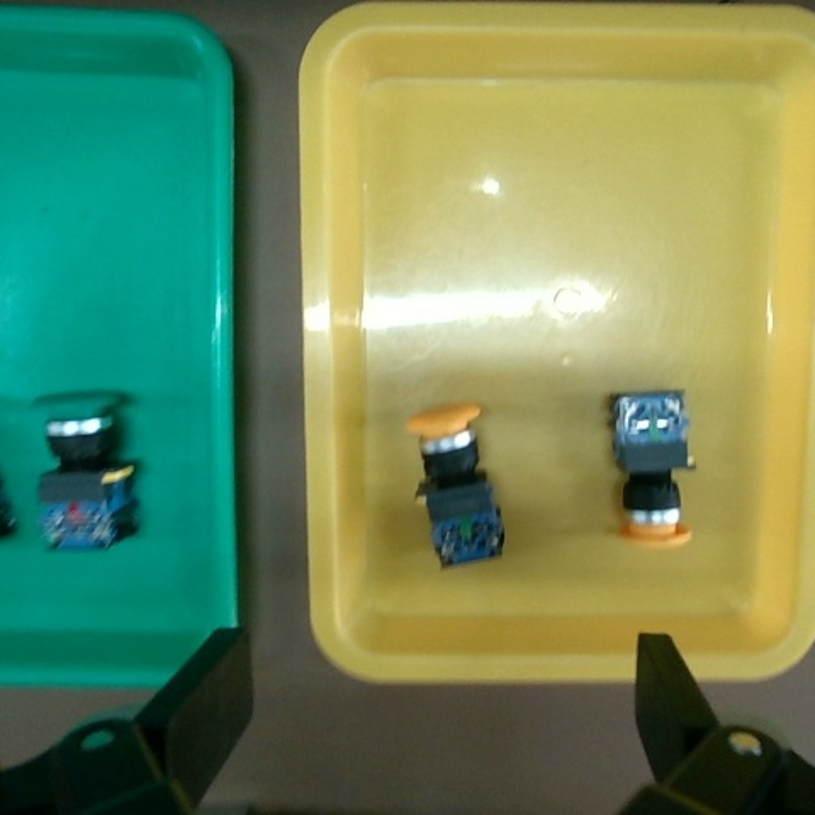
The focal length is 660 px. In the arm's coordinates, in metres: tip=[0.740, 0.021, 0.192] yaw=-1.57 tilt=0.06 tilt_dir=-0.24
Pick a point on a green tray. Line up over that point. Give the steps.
Green tray: at (90, 118)
Spot straight below the gripper: (464, 511)
Gap right in the image ~ -0.188 m
Gap up in the image ~ 0.203 m
Image right, in the arm's axes = (cos(yaw), sin(yaw)) = (cos(-1.57), sin(-1.57)) = (0.001, -1.000)
Image up, in the arm's axes = (-sin(yaw), cos(yaw)) = (1.000, 0.001)
Move = gap right * image right + gap up * image up = -0.188 * (0.001, -1.000) + 0.203 * (1.000, 0.001) = (0.203, 0.188) m
Target = tip + move = (0.740, 0.021) + (0.203, 0.188) = (0.943, 0.209) m
Distance to move = sqrt(0.203**2 + 0.188**2) = 0.277 m
Already lined up (within 0.02 m)? 0.277 >= 0.02, so no
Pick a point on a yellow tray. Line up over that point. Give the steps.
Yellow tray: at (569, 204)
Spot straight below the gripper: (464, 511)
Gap right in the image ~ 0.058 m
Gap up in the image ~ 0.156 m
Image right, in the arm's axes = (cos(yaw), sin(yaw)) = (cos(-1.57), sin(-1.57)) = (0.001, -1.000)
Image up, in the arm's axes = (-sin(yaw), cos(yaw)) = (1.000, 0.001)
Move = gap right * image right + gap up * image up = 0.058 * (0.001, -1.000) + 0.156 * (1.000, 0.001) = (0.156, -0.058) m
Target = tip + move = (0.740, 0.021) + (0.156, -0.058) = (0.896, -0.037) m
Distance to move = sqrt(0.156**2 + (-0.058)**2) = 0.166 m
Already lined up (within 0.02 m)? 0.166 >= 0.02, so no
